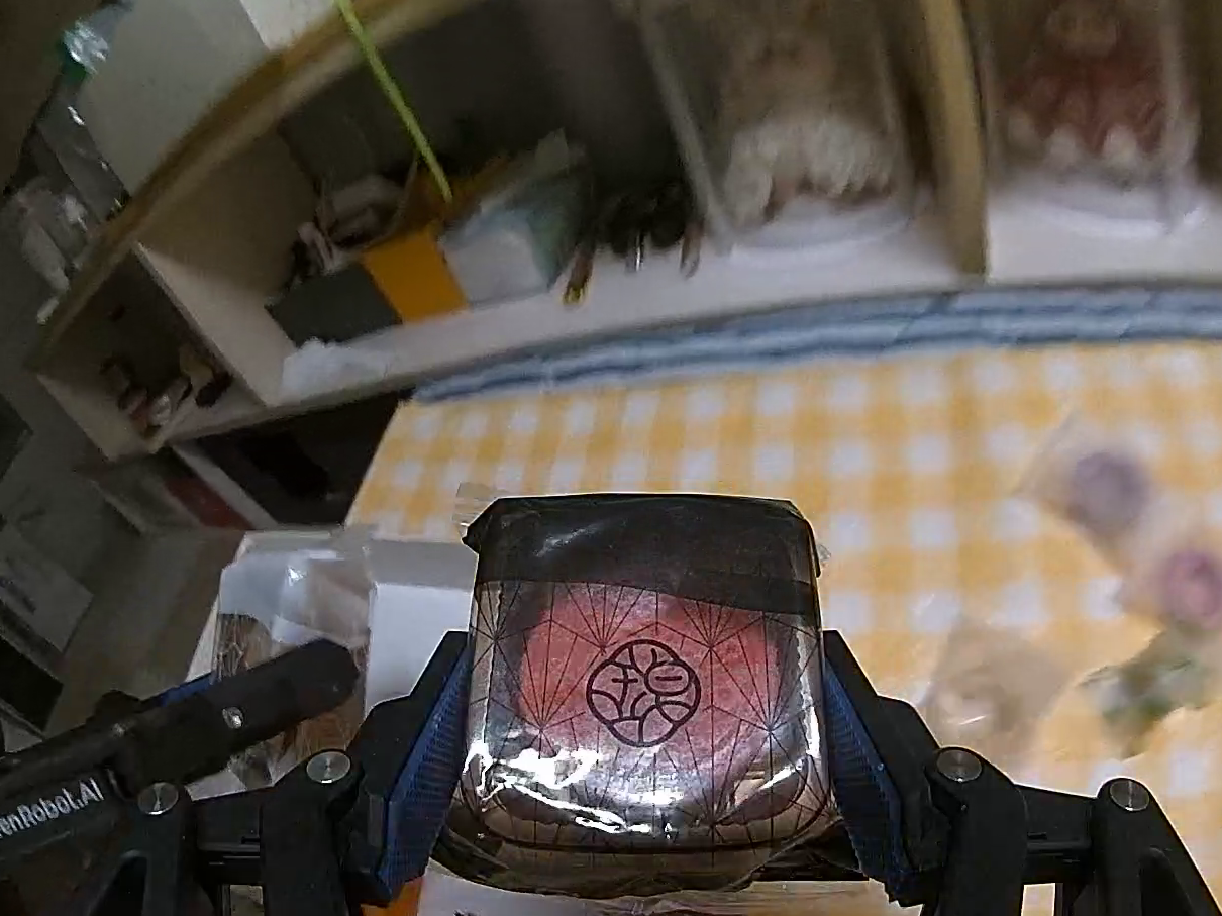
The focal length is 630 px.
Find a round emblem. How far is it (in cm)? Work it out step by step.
Location: (645, 677)
Edges: (608, 654), (678, 730)
Apparent size = √((678 − 608)² + (730 − 654)²) = 103 px
Physical size ≈ 1.9 cm
Depth = focal length × physical size / apparent size = 630 × 1.9 / 103 = 11.6 cm
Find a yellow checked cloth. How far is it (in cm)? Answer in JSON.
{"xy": [955, 444], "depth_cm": 26.4}
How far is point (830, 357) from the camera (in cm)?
32.0
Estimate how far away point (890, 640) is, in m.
0.23
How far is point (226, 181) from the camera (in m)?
0.52
